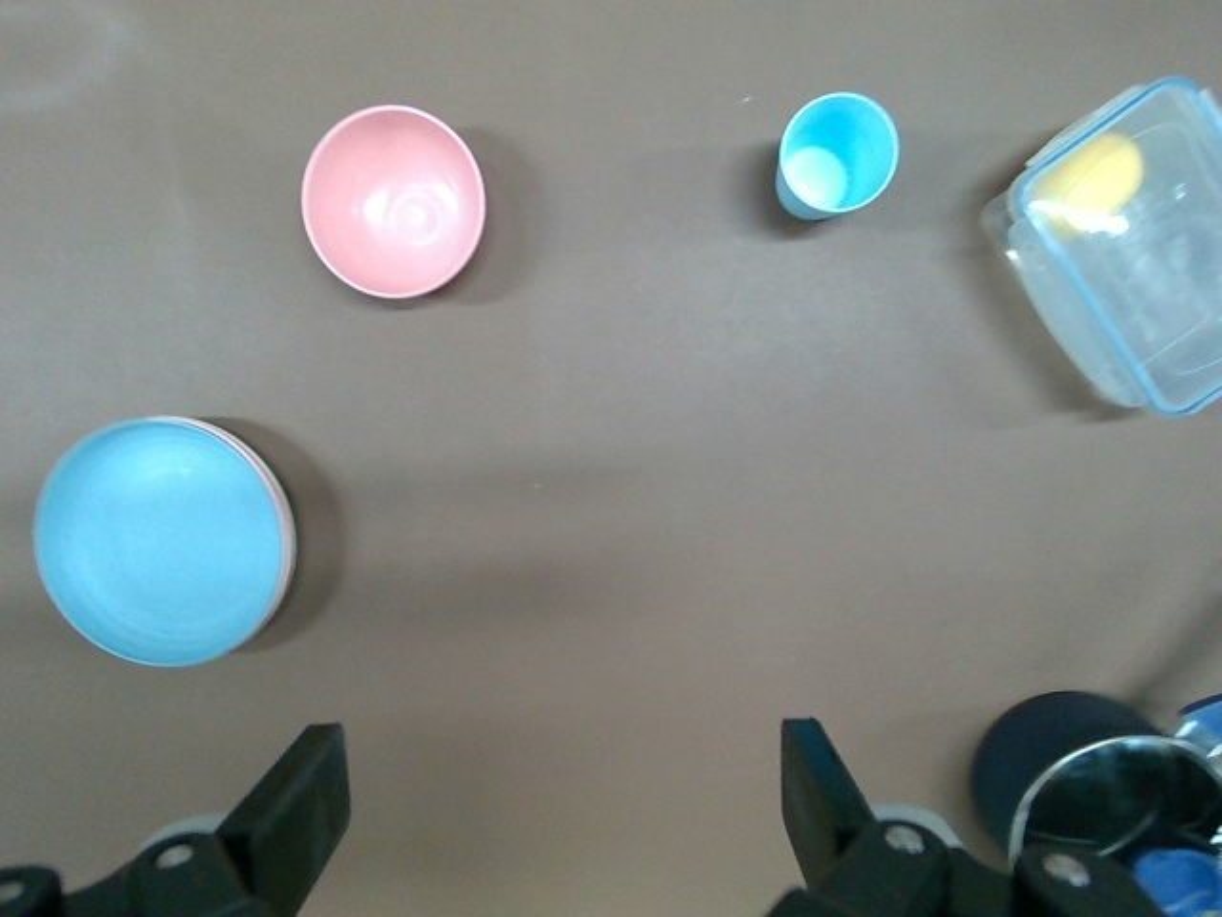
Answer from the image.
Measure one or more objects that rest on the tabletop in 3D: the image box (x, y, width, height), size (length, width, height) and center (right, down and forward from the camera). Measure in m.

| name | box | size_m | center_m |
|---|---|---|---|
| blue cup | [775, 92, 124, 128] | [0.094, 0.080, 0.048] | [0.165, -0.217, 0.542] |
| pink bowl | [302, 105, 183, 193] | [0.136, 0.133, 0.030] | [-0.166, -0.196, 0.571] |

